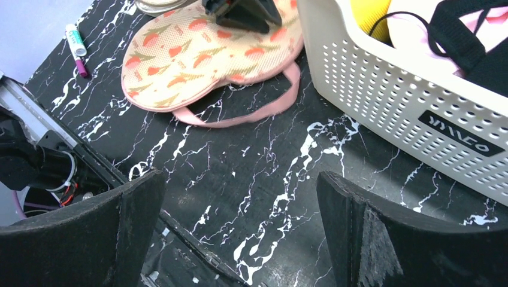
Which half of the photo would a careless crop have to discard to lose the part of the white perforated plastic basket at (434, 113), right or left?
right
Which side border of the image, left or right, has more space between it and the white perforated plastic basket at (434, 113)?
left
